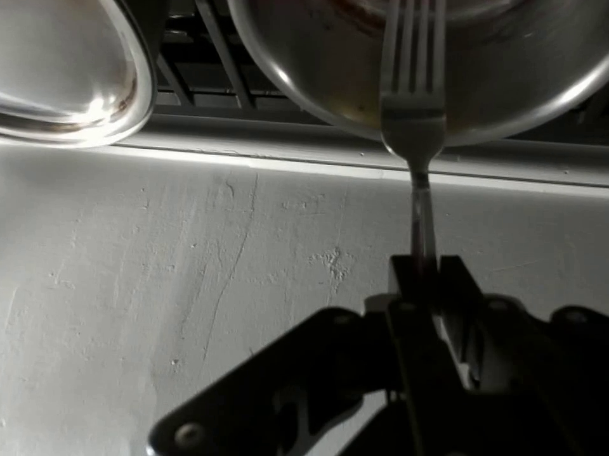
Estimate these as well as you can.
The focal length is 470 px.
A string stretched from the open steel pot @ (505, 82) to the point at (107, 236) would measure 39.3cm.
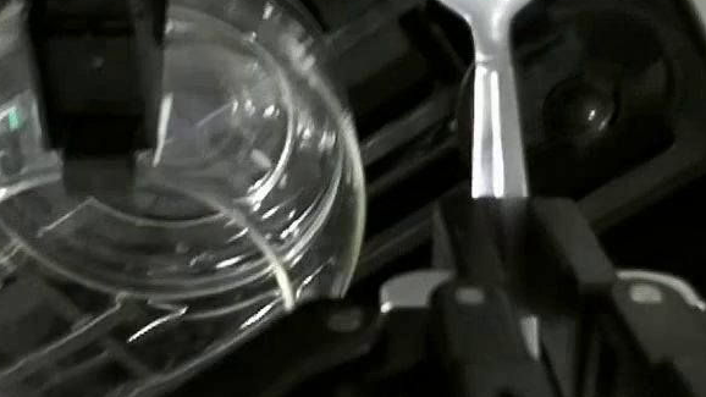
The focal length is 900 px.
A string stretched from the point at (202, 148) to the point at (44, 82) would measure 7.6cm.
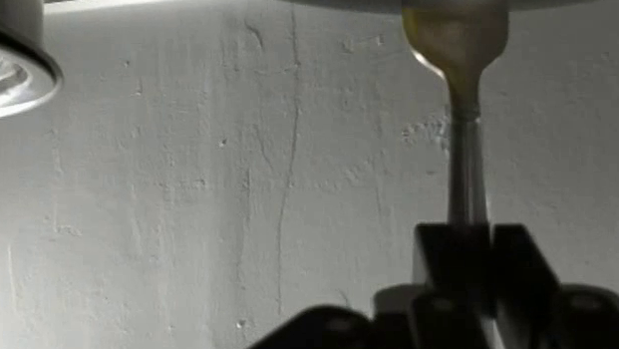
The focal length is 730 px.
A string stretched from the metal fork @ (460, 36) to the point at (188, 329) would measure 31.6cm.
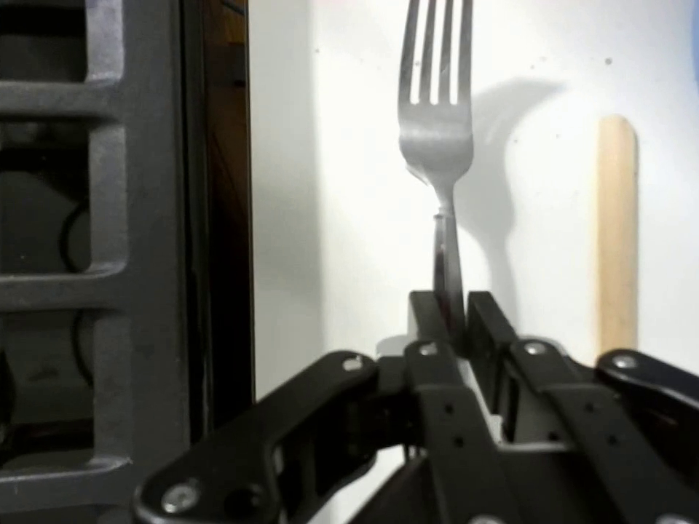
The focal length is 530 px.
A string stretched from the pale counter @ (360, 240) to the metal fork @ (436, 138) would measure 4.3cm.
